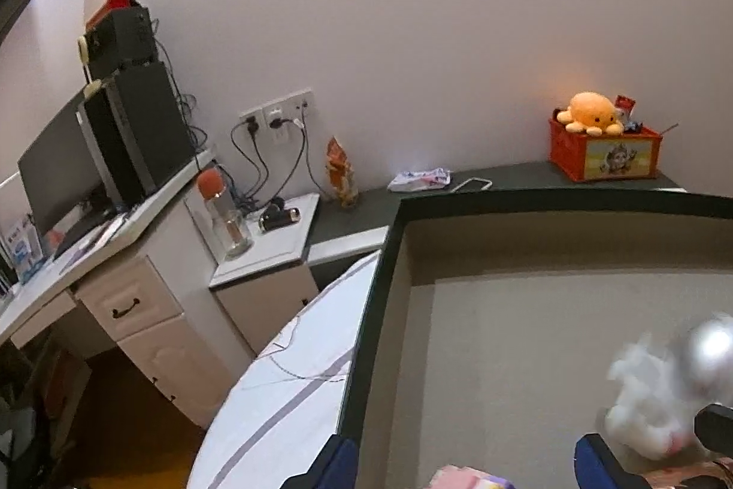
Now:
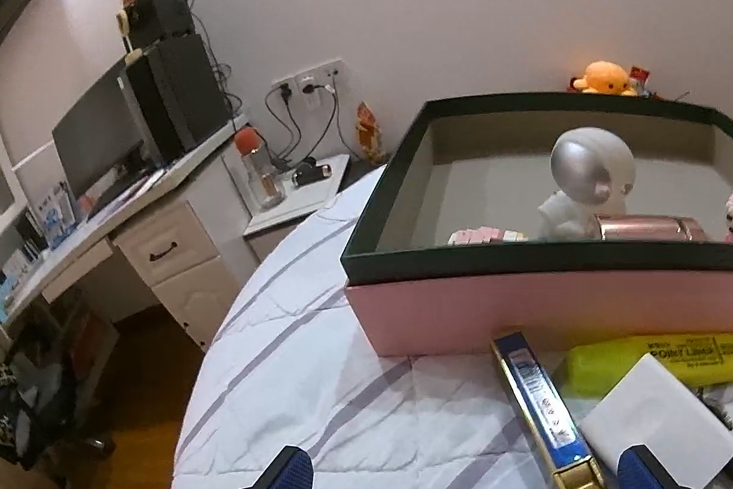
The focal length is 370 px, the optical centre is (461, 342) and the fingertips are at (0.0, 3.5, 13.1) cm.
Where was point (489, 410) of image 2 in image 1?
out of view
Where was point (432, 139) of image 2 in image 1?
[411, 250]
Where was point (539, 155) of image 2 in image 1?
[537, 271]
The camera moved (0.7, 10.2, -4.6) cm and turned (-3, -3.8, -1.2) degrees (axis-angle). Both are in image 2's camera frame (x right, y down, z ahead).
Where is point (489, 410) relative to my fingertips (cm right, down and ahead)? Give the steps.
Match in image 1: out of view, so can't triangulate
Estimated depth ≈ 15.0 cm
Right of the camera = (x − centre x) × depth / focal length = (489 − 461) × 15.0 / 370 = 1.1 cm
Down from the camera = (y − centre y) × depth / focal length = (410 − 342) × 15.0 / 370 = 2.8 cm
From the fingertips = (right, down, depth) − fingertips = (1.1, 2.8, 15.0) − (0.0, 3.5, 13.1) = (1.1, -0.7, 1.9) cm
Between the fingers? no
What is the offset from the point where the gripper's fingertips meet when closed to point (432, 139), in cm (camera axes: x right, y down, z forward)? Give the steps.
Match in image 1: (411, 250)
Lens distortion: too large to triangulate
Estimated depth ≈ 29.0 cm
Right of the camera ≈ -2.6 cm
Down from the camera ≈ -17.9 cm
From the fingertips = (right, down, depth) − fingertips = (-2.6, -17.9, 29.0) − (0.0, 3.5, 13.1) = (-2.6, -21.4, 15.9) cm
Between the fingers? no
